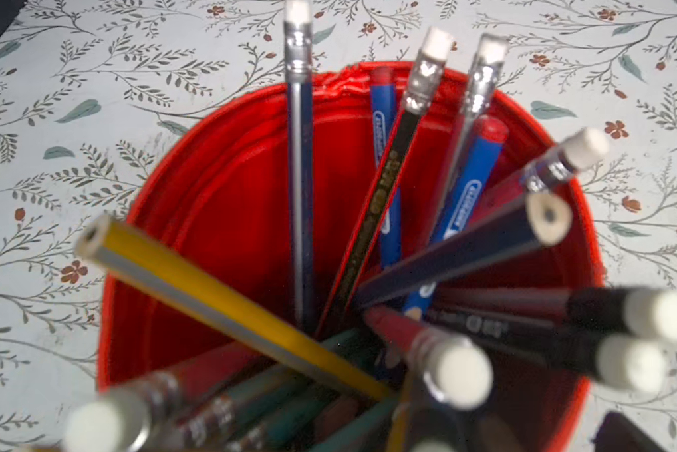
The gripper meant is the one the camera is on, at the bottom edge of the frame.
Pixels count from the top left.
What lateral offset separates the red pencil cup seen at (216, 198) from the gripper's fingertips, in m? Return JSON. Positive means right.
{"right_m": -0.042}
How far forward until the jaws are level with the red pencil cup seen at (216, 198), in m? Return JSON.
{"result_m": 0.049}
Which way in the onboard image, up or down, gets the tool pointing at the red pencil cup seen at (216, 198)? Return JSON.
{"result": "up"}
